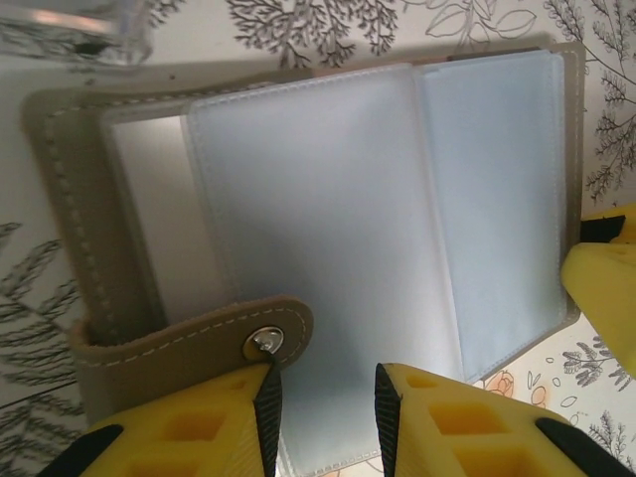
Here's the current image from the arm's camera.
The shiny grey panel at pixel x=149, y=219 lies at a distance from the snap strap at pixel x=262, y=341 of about 3.4 centimeters.
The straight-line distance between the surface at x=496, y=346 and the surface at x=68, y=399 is 11.7 centimeters.
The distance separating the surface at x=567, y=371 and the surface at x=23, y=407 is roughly 18.5 centimeters.
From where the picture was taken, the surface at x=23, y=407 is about 7.5 centimeters away.
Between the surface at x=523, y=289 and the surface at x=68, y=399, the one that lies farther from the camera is the surface at x=523, y=289.
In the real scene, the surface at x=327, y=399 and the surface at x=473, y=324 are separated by 5.2 centimeters, point to point.
